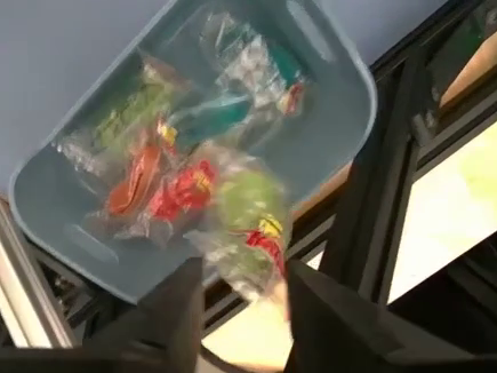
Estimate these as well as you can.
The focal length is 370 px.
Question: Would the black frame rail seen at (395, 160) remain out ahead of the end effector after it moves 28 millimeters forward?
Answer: yes

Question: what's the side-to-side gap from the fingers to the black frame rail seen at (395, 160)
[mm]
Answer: 67 millimeters right

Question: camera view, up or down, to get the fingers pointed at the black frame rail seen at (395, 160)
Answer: up

